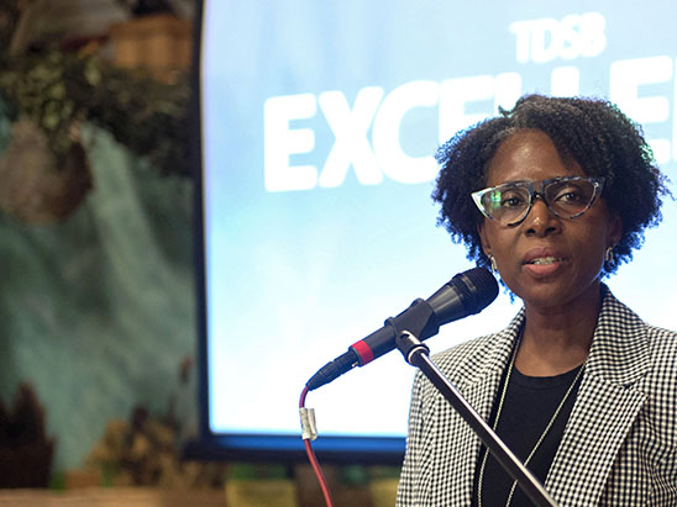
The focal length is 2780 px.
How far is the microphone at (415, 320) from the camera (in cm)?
264.6
